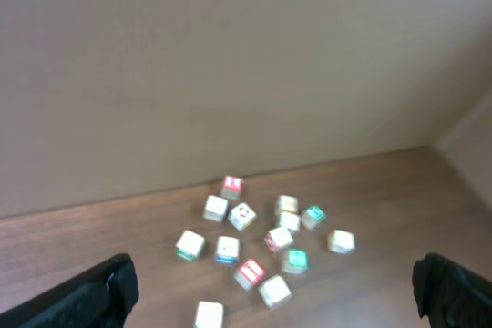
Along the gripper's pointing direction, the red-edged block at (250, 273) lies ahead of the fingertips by 26 cm.
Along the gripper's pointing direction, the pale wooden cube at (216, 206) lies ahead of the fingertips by 35 cm.
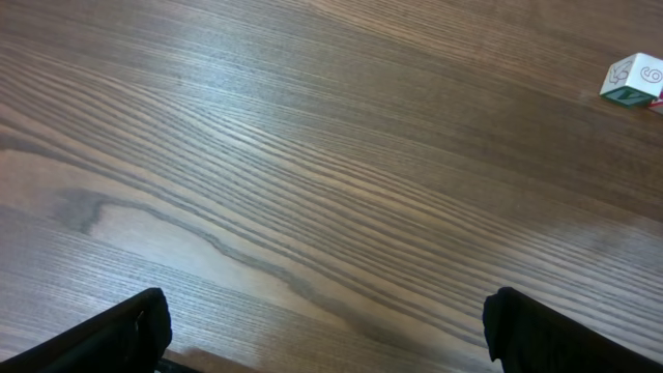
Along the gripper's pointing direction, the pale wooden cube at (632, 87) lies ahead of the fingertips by 22 cm.
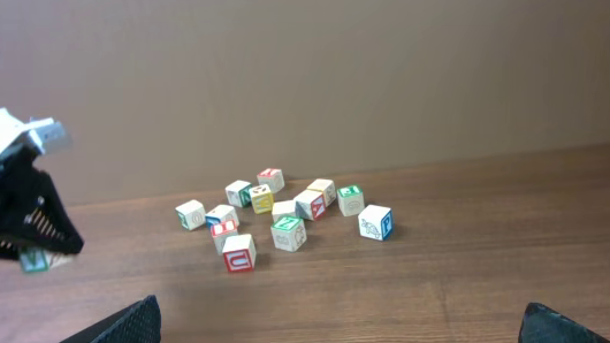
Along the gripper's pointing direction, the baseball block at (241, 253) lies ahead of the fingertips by 28 cm.
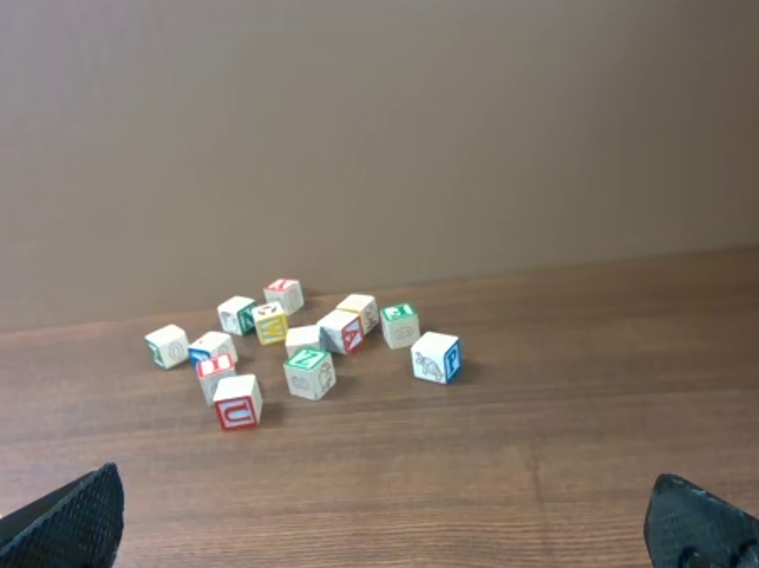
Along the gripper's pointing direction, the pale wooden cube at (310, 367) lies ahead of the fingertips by 31 cm.
